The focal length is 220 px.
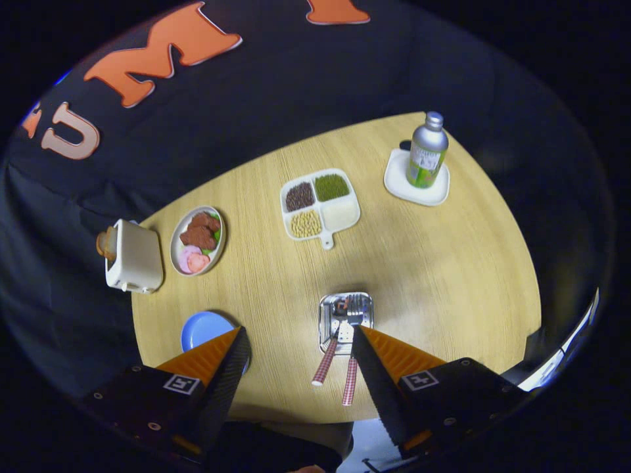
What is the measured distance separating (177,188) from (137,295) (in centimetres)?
53.8

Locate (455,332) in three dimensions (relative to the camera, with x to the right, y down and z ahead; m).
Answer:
(0.260, 0.195, 0.294)

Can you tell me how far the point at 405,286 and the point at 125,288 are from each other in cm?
70.1

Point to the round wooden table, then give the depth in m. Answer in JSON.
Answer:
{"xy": [451, 276], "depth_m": 0.336}

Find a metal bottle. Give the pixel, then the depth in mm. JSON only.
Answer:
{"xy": [427, 150], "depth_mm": 284}

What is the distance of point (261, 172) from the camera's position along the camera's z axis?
1.845 ft

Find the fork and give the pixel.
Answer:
(357, 306)

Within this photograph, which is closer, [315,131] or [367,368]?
[367,368]

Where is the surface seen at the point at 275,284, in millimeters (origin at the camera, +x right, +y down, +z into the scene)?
(-83, 114, 428)

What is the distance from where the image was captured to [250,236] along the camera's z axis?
491 mm

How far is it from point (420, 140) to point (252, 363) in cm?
57.6

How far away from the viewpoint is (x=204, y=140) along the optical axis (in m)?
0.55

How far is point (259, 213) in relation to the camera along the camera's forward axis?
509 mm

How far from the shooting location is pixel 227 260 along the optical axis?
0.49 m

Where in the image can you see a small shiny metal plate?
[327,328]

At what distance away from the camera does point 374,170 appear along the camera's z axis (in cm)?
45.8

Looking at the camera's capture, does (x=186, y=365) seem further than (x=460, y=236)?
No

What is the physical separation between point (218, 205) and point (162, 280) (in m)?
0.32

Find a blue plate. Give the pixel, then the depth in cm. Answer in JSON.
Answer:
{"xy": [202, 327], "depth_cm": 42.3}

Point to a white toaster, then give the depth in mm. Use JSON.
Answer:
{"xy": [135, 257], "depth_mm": 448}

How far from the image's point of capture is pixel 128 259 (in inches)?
16.50

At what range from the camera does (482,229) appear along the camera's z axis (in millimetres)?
344

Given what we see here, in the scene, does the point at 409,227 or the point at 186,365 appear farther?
the point at 409,227
